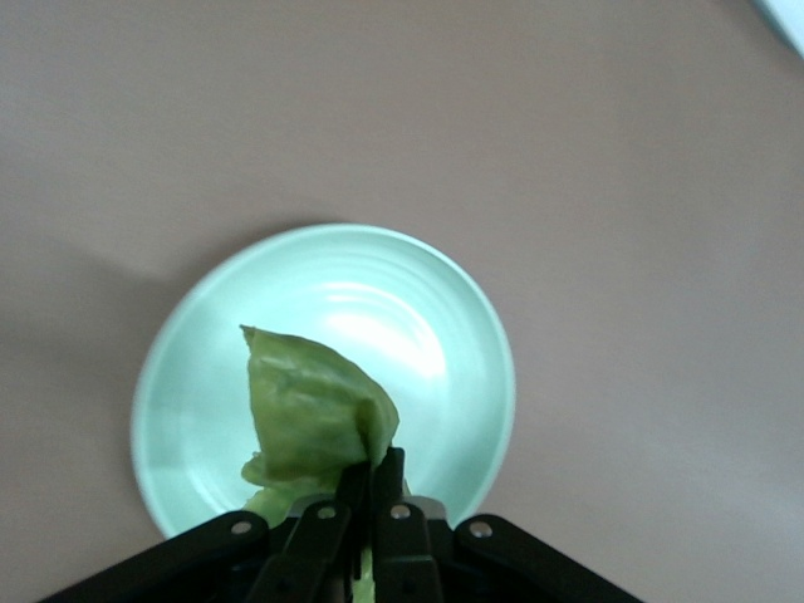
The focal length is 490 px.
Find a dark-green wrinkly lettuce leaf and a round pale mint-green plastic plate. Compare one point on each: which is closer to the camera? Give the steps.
Dark-green wrinkly lettuce leaf: at (308, 417), depth: about 14.7 cm
Round pale mint-green plastic plate: at (187, 377), depth: about 21.9 cm
Comparison: 14.7 < 21.9
Closer: dark-green wrinkly lettuce leaf
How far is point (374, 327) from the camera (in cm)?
24.7
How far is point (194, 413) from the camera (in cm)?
22.1
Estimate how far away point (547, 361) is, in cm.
30.7
